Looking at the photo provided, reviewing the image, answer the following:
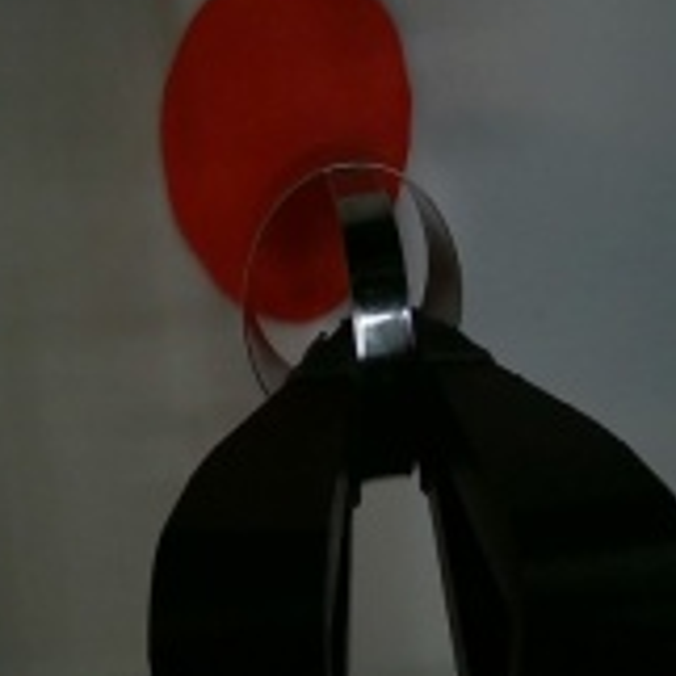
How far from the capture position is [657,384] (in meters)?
0.243

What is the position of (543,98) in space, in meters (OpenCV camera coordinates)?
(0.073, -0.064, 0.229)

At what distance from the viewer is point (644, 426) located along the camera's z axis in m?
0.246

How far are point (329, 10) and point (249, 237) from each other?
2.59 inches

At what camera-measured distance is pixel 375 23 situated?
22.2 centimetres

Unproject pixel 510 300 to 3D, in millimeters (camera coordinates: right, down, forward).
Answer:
(63, -11, 240)

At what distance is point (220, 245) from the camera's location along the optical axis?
235mm

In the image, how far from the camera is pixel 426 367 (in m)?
0.116

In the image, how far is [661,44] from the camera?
22.5cm

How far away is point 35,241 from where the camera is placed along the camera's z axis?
0.239 metres

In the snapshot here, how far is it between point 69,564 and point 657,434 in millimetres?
227

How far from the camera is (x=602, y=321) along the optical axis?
240 millimetres

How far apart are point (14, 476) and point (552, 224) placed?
213 millimetres

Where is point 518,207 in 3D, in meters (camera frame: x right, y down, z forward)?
(0.065, -0.035, 0.235)

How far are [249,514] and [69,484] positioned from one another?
200mm

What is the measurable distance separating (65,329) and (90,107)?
62 millimetres

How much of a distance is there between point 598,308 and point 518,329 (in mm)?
30

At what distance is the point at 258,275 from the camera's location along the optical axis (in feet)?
0.768
